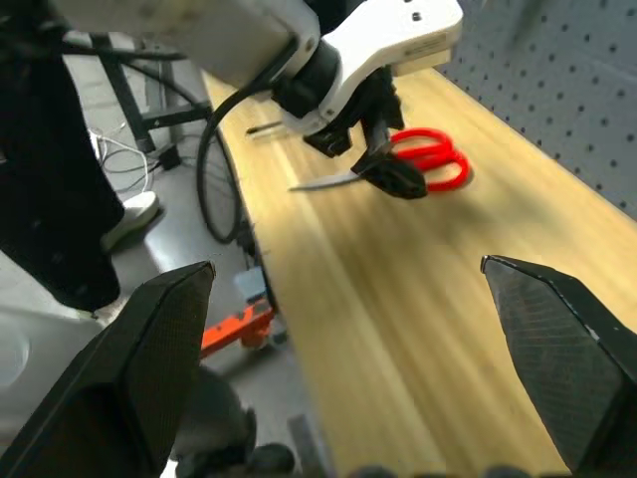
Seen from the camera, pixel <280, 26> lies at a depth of 0.217m.
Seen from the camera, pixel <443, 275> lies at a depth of 0.280m.
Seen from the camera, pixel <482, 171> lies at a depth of 0.349m.
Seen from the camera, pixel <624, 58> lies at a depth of 0.289m.
